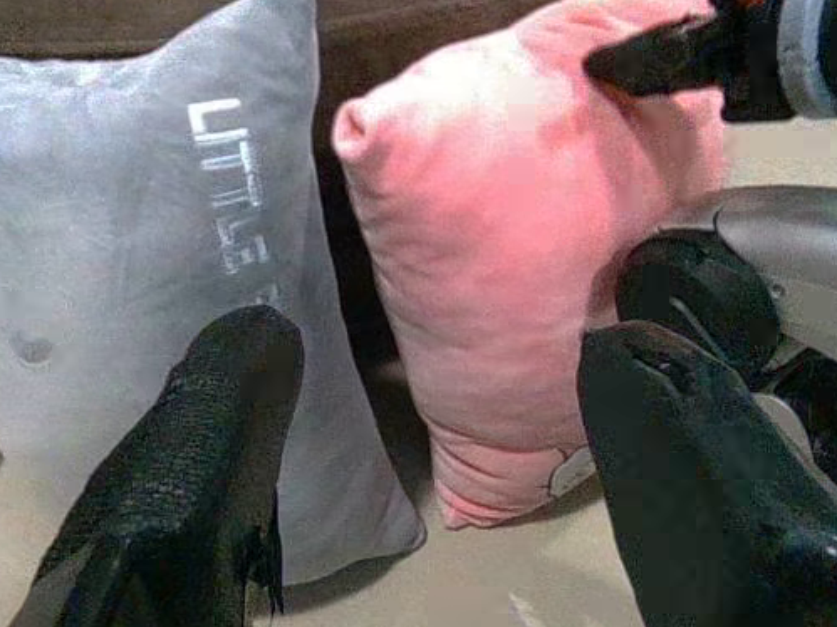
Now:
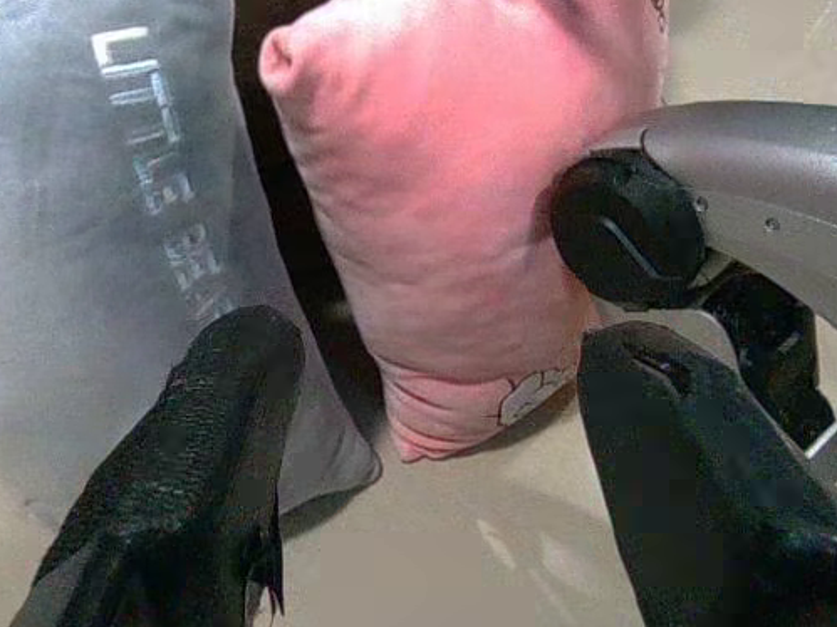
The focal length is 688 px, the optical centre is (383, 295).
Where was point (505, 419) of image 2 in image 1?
[555, 490]
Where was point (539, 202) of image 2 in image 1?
[599, 276]
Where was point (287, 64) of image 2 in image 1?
[359, 133]
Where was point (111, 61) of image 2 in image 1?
[205, 129]
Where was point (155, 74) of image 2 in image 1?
[243, 142]
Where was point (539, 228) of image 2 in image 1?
[598, 302]
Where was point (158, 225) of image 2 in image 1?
[234, 284]
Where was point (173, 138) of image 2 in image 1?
[255, 203]
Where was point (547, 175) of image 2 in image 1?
[608, 251]
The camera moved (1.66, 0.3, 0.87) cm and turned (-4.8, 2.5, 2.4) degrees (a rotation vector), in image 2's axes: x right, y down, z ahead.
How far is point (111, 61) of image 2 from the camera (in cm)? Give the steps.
Match in image 1: (205, 129)
Lens distortion: small
Without the rotation = (205, 129) rotated by (4.8, -2.5, -2.4) degrees = (160, 73)
Disparity in x = 160 − 111 = 49 px
Pixels from centre = 160 − 383 = -223 px
Depth = (focal length × move right − pixels from centre × move ahead) ÷ disparity = (688 × 1.66 − (-223) × 0.87) ÷ 49 = (1142.08 − (-194.01)) ÷ 49 = 1336.09 ÷ 49 = 27.3 cm
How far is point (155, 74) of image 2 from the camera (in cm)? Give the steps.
Match in image 1: (243, 142)
Lens distortion: small
Without the rotation = (243, 142) rotated by (4.8, -2.5, -2.4) degrees = (200, 85)
Disparity in x = 200 − 155 = 45 px
Pixels from centre = 200 − 383 = -183 px
Depth = (focal length × move right − pixels from centre × move ahead) ÷ disparity = (688 × 1.66 − (-183) × 0.87) ÷ 45 = (1142.08 − (-159.21)) ÷ 45 = 1301.29 ÷ 45 = 28.9 cm
